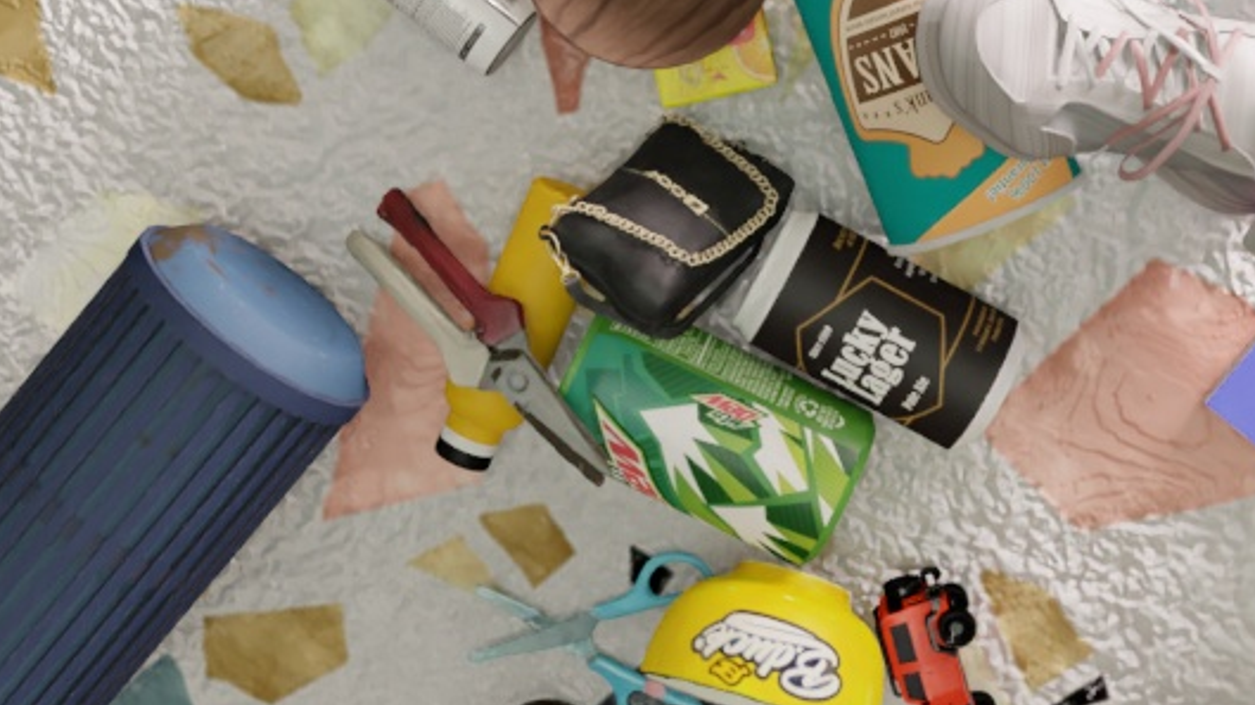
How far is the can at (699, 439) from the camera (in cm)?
104.1
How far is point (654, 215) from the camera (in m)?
0.991
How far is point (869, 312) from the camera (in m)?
1.002
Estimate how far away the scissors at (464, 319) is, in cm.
101.7
